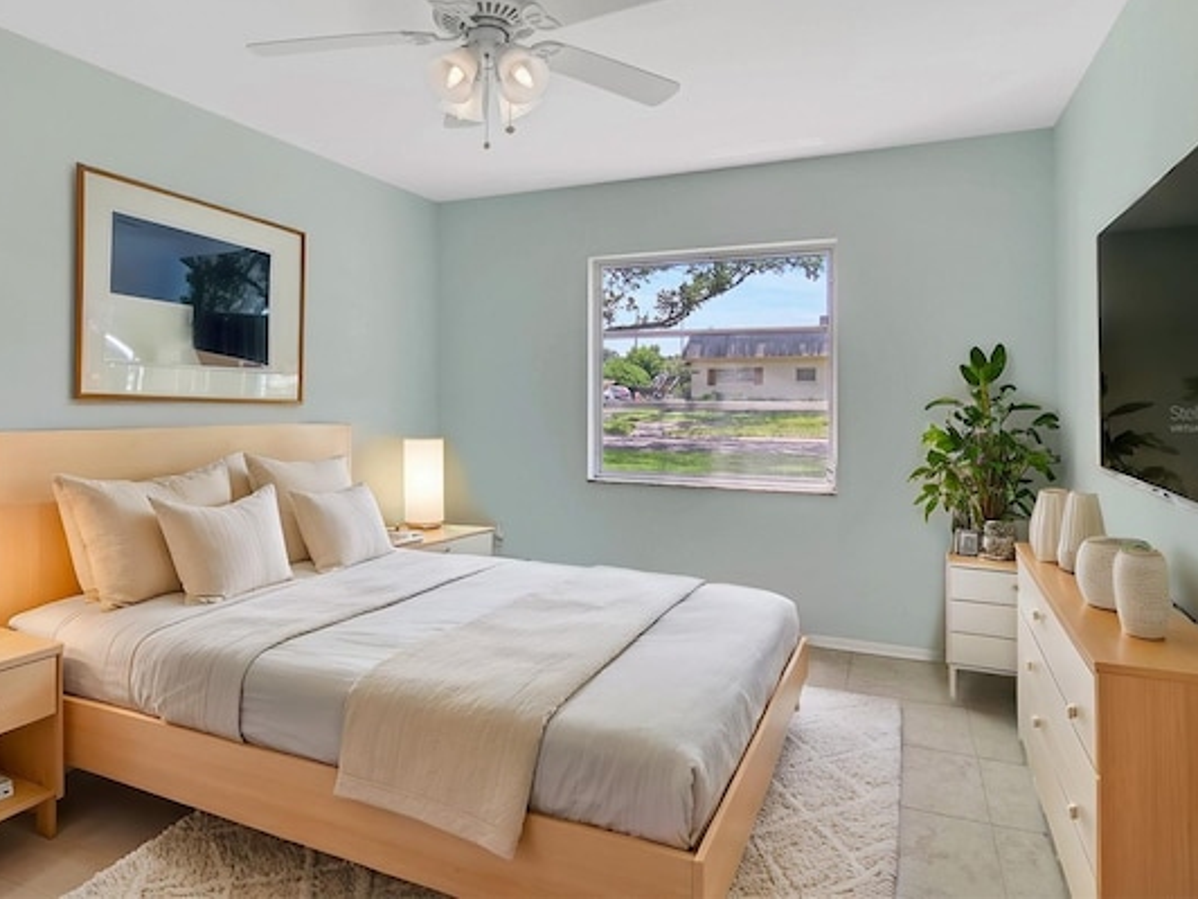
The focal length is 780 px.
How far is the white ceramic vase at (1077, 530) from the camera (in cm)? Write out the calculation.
Endpoints: (1082, 491), (1069, 572)
Real size ~ 27.0 cm
Size in the image = sqrt((1082 - 1069)**2 + (572 - 491)**2) = 82 px
Depth = focal length * real size / size in the image = 780 * 27.0 / 82 = 256.8 cm
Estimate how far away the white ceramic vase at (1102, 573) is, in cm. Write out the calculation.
Endpoints: (1078, 548), (1150, 548)
Real size ~ 19.7 cm
Size in the image = 1150 - 1078 = 72 px
Depth = focal length * real size / size in the image = 780 * 19.7 / 72 = 213.4 cm
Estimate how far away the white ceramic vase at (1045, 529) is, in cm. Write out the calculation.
Endpoints: (1052, 487), (1040, 562)
Real size ~ 27.6 cm
Size in the image = sqrt((1052 - 1040)**2 + (562 - 487)**2) = 76 px
Depth = focal length * real size / size in the image = 780 * 27.6 / 76 = 283.3 cm
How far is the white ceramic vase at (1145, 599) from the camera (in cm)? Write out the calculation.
Endpoints: (1139, 545), (1145, 640)
Real size ~ 22.5 cm
Size in the image = sqrt((1145 - 1139)**2 + (640 - 545)**2) = 95 px
Depth = focal length * real size / size in the image = 780 * 22.5 / 95 = 184.7 cm
